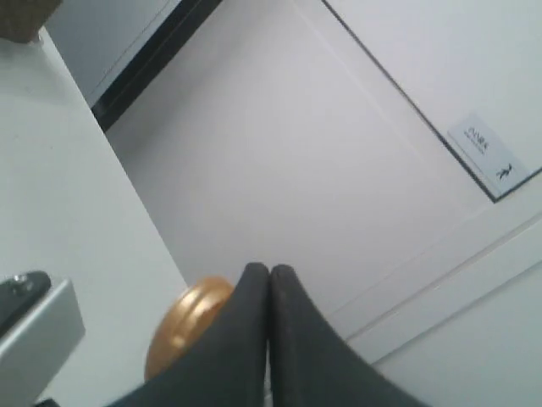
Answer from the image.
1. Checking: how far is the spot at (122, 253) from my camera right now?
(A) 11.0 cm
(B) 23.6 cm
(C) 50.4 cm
C
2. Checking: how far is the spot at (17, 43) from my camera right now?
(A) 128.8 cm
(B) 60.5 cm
B
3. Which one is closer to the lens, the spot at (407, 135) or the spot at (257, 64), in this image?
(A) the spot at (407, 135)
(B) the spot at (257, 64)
A
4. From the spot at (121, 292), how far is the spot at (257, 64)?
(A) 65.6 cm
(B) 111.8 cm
A
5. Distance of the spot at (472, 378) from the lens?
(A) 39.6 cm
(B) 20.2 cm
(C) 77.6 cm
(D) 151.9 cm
C
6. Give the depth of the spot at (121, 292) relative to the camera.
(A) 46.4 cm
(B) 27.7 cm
A
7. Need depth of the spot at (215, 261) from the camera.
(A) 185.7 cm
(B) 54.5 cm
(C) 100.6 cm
C
